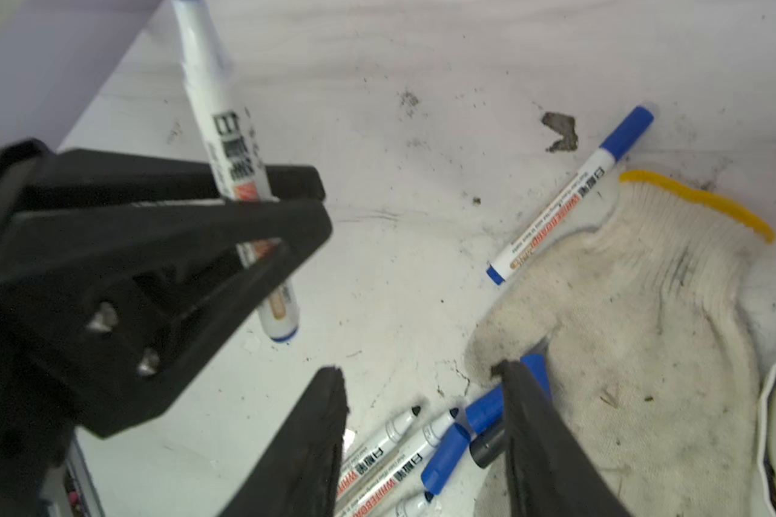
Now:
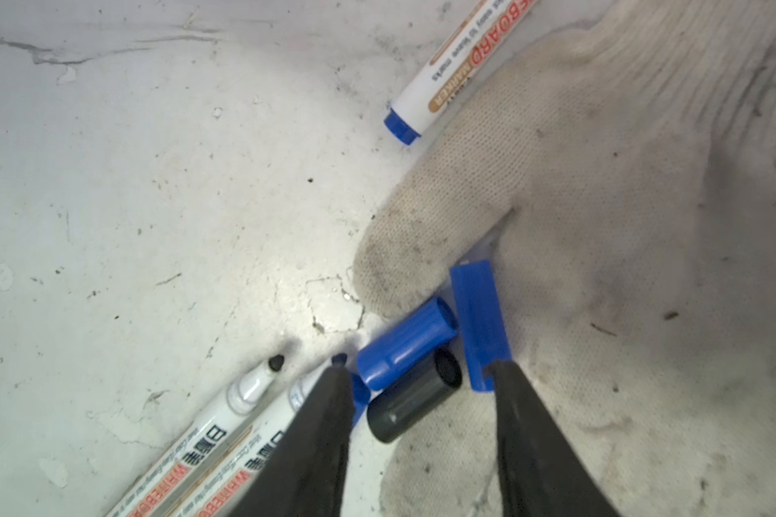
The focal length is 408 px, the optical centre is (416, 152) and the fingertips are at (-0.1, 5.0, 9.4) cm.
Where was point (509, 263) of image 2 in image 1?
[554, 360]
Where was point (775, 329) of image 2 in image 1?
[710, 412]
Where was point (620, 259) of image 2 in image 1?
[617, 361]
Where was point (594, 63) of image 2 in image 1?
[596, 251]
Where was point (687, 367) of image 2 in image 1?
[661, 434]
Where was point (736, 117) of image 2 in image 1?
[672, 285]
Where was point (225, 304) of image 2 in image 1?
[385, 373]
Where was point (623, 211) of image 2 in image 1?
[616, 332]
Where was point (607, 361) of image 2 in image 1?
[613, 425]
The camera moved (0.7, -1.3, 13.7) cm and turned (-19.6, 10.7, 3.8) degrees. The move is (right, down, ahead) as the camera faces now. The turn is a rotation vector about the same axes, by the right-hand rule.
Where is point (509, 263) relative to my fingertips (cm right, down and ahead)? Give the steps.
Same point in image 1: (554, 360)
Lens distortion: small, but non-square pixels can throw off triangulation
Depth by eye ≈ 13.1 cm
Right of the camera ≈ 3.0 cm
Down from the camera ≈ 3.4 cm
Offset = (right, down, depth) − fingertips = (3.0, 3.4, 13.1) − (-0.1, 5.0, 9.4) = (3.1, -1.6, 3.7) cm
Would closing now pinch that exact spot? no
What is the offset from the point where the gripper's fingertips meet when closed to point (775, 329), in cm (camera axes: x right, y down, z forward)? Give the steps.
Same point in image 1: (710, 412)
Lens distortion: small
Without the rotation = (710, 412) rotated by (19.6, -10.7, -3.8) degrees = (589, 217)
Shift in x = 589 − 775 = -186 px
Pixels from centre = 589 − 416 = 173 px
Depth = (focal length × move right − pixels from centre × move ahead) ÷ shift = (408 × 0.7 − 173 × 13.7) ÷ (-186) = (285.6 − 2370.1) ÷ (-186) = -2084.5 ÷ (-186) = 11.2 cm
Right of the camera ≈ 9.9 cm
Down from the camera ≈ 4.6 cm
Offset = (right, down, depth) − fingertips = (9.9, 4.6, 11.2) − (-0.1, 5.0, 9.4) = (10.0, -0.4, 1.8) cm
Would closing now pinch that exact spot? no
